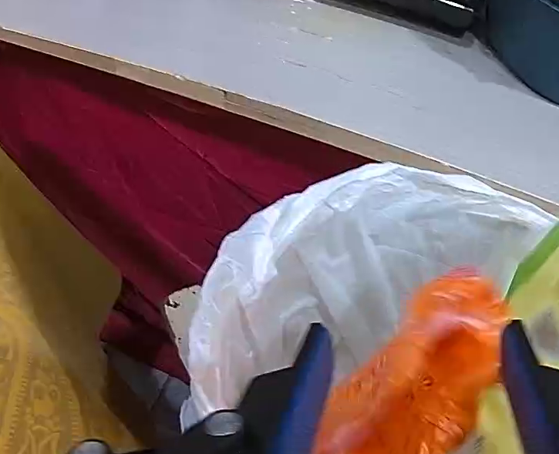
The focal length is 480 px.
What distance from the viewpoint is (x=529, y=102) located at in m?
0.364

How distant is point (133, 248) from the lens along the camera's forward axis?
29.91 inches

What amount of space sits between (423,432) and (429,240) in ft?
0.637

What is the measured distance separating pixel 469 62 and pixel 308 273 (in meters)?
0.266

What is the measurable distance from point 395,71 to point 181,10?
0.736 ft

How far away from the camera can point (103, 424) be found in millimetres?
220

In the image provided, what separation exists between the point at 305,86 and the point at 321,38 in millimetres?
89

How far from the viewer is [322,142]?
32.4 cm

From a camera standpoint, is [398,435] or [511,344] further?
[398,435]

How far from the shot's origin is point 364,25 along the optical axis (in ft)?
1.424

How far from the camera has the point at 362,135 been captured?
308 millimetres

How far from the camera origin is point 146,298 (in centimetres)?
86.1

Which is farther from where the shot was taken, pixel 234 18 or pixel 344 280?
pixel 234 18

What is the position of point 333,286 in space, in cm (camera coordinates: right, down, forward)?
(3.6, 4.0, 32.0)

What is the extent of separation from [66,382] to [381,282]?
0.228m

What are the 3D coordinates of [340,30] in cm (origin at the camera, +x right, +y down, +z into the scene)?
(5.1, -18.6, 42.3)

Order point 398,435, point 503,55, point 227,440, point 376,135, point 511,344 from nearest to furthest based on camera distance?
point 227,440 → point 511,344 → point 398,435 → point 376,135 → point 503,55

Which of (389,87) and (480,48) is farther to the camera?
(480,48)

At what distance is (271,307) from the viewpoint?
0.872ft

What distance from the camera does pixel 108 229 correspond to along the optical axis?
29.44 inches

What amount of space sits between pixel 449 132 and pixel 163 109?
33.1cm

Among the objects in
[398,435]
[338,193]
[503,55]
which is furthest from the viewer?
[503,55]

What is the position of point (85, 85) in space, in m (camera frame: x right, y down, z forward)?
(-0.253, -0.168, 0.546)
